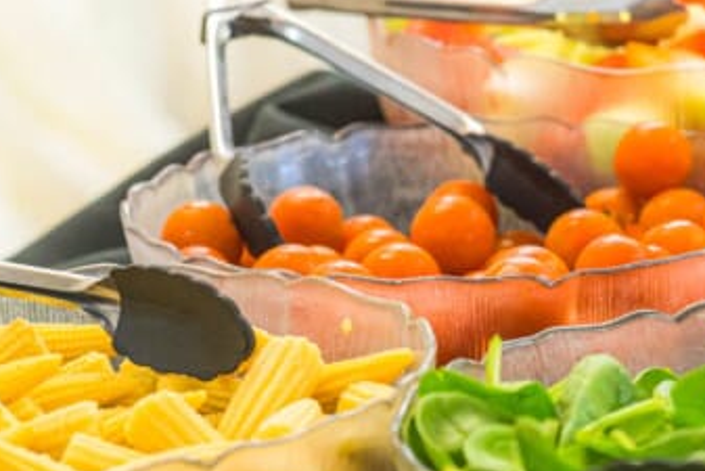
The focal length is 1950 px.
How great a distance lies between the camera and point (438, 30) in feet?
4.42

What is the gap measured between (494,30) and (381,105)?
0.10 m

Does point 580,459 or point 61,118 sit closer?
point 580,459

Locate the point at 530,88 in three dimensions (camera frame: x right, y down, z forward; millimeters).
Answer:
(110, -90, 1209)

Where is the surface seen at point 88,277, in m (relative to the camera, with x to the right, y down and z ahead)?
(-0.11, 0.02, 0.83)

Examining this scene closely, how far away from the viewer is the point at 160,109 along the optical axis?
69.4 inches

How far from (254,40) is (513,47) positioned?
687mm

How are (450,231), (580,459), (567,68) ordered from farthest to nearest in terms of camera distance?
(567,68) > (450,231) > (580,459)

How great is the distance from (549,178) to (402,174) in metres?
0.11

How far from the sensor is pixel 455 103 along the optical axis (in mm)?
1289

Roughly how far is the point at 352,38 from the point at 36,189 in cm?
68

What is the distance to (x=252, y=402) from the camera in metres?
0.74

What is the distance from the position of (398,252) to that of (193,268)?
0.10 metres

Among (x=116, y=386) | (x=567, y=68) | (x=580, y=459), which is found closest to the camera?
(x=580, y=459)

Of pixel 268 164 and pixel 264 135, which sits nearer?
pixel 268 164

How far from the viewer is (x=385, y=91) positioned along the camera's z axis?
111 centimetres

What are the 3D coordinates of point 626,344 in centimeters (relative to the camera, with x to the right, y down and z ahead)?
(11, 4, 80)

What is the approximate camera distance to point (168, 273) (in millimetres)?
805

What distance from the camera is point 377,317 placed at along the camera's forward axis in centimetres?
83

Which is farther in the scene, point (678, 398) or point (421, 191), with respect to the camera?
point (421, 191)

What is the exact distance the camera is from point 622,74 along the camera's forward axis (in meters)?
1.15

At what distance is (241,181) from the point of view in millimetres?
1049

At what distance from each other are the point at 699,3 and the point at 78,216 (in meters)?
0.43
